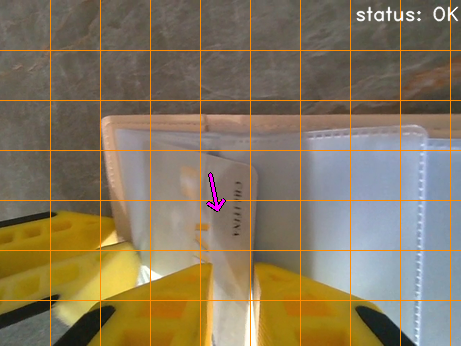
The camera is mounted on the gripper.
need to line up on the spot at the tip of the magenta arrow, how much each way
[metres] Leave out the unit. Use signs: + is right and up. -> -0.01, +0.02
